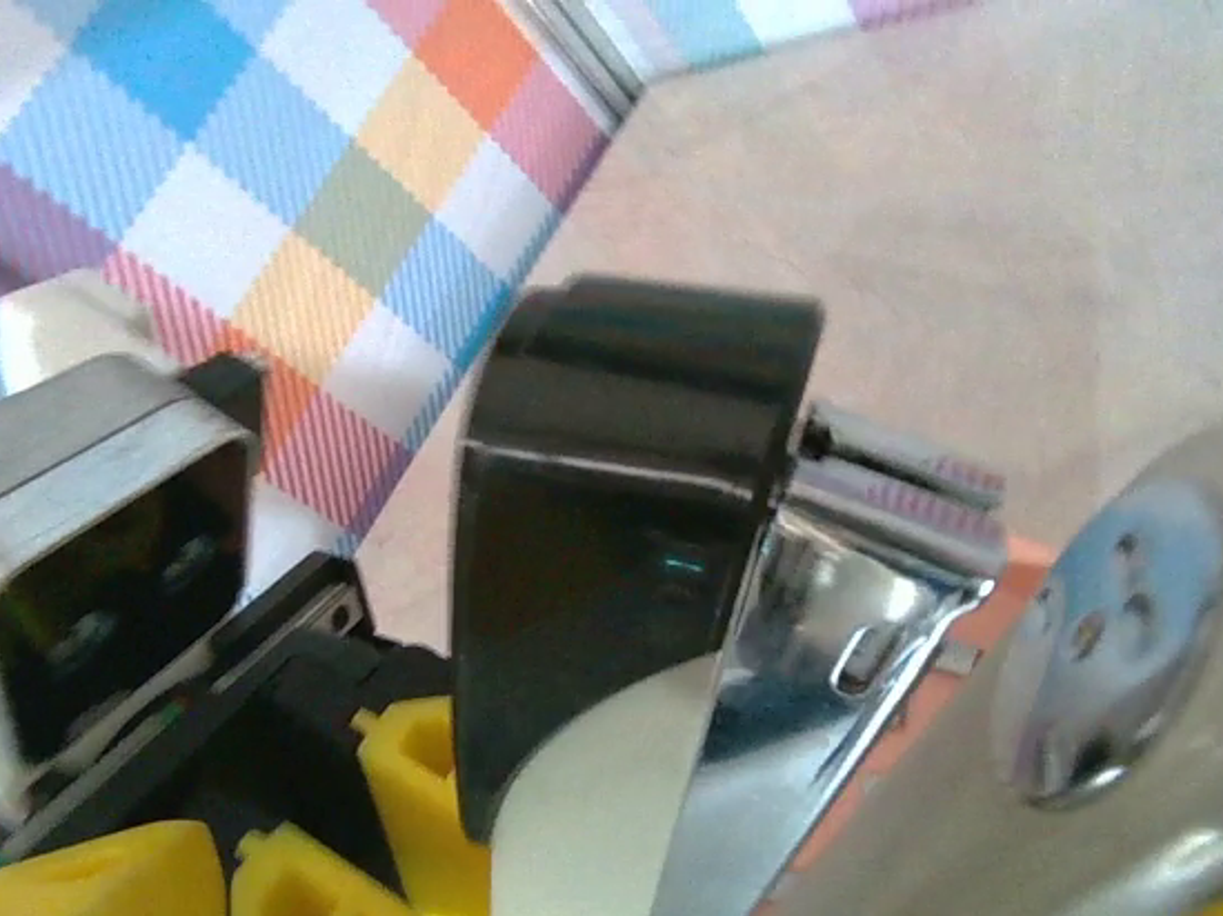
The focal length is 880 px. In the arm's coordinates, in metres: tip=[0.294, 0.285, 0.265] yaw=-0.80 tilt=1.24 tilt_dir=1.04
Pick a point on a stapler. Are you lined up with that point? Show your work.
Stapler: at (625, 556)
Spot straight below the gripper: (589, 868)
Offset right in the picture ≈ 0.027 m
Offset up in the picture ≈ 0.010 m
Picture right, in the arm's axes = (cos(yaw), sin(yaw)) = (cos(-0.80), sin(-0.80)) = (0.697, -0.717)
Picture up, in the arm's axes = (-sin(yaw), cos(yaw)) = (0.717, 0.697)
Move = offset right × picture right + offset up × picture up = 0.027 × (0.697, -0.717) + 0.010 × (0.717, 0.697) = (0.026, -0.012) m
New position = tip + move = (0.294, 0.285) + (0.026, -0.012) = (0.320, 0.273) m
Length of the move = √(0.026² + (-0.012)²) = 0.029 m
Lined up (within 0.02 m)? 0.029 ≥ 0.02, so no
